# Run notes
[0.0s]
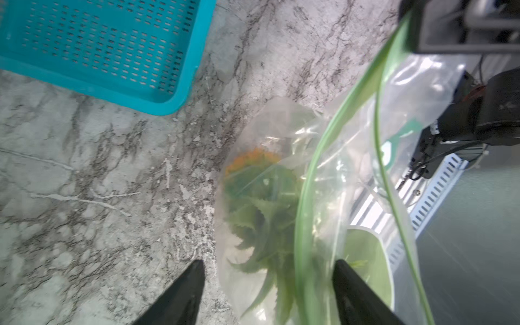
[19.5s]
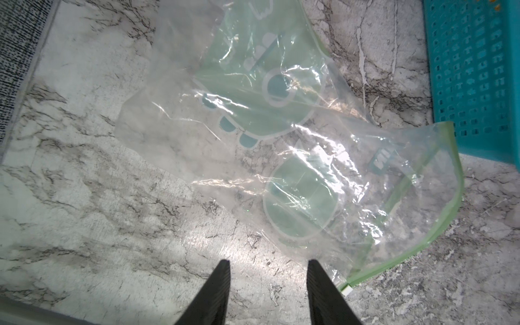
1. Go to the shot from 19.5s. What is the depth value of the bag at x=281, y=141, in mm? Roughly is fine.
It's about 239 mm away.
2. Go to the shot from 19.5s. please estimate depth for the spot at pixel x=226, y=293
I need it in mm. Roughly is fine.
86 mm or so.
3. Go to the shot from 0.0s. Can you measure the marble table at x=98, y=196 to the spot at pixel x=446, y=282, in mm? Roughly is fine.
My estimate is 659 mm.
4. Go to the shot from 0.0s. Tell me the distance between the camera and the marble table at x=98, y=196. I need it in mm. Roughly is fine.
Roughly 294 mm.
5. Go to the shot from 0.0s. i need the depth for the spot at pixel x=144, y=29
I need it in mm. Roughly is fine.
About 288 mm.
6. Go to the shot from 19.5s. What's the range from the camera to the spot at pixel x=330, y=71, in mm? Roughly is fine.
Somewhere near 241 mm.
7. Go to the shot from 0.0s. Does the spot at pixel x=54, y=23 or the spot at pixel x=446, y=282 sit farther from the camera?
the spot at pixel x=446, y=282
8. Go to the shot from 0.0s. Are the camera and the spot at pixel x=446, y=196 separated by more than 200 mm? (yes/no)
Yes
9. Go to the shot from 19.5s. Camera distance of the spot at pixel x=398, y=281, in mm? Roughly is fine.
265 mm, roughly.
